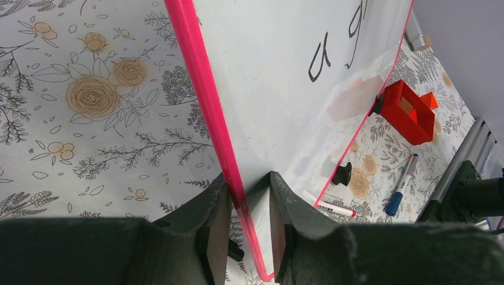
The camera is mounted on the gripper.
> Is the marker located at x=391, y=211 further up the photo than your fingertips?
No.
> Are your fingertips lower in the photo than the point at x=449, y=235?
No.
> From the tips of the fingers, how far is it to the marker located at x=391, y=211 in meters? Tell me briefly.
Around 0.298 meters, I'd say.
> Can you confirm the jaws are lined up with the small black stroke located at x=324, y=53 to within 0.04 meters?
no
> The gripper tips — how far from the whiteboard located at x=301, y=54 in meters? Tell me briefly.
The whiteboard located at x=301, y=54 is 0.073 meters away.
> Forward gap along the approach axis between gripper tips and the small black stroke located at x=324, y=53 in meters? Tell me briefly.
0.059 meters in the pointing direction.
